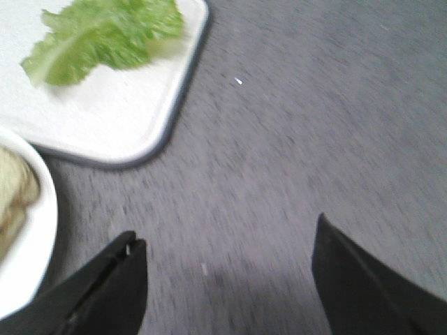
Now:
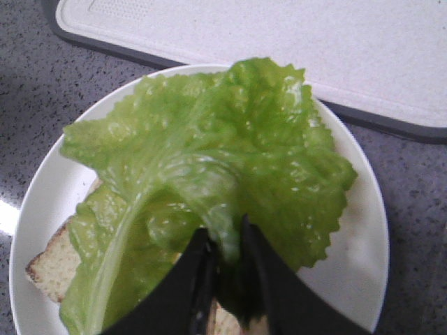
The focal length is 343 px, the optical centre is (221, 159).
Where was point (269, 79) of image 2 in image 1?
out of view
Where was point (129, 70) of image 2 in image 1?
out of view
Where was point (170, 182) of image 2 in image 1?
out of view
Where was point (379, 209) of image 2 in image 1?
[55, 215]
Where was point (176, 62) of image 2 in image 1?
out of view
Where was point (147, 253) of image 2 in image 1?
out of view
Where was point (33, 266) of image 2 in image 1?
out of view
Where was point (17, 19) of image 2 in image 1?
out of view
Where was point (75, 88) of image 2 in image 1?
out of view
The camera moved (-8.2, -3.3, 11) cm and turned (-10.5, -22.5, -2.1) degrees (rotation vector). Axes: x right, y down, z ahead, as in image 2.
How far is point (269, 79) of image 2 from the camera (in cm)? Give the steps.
Same point in image 1: out of view, so can't triangulate
Estimated depth ≈ 14.7 cm
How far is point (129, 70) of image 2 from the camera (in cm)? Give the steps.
Same point in image 1: out of view, so can't triangulate
Estimated depth ≈ 24.0 cm
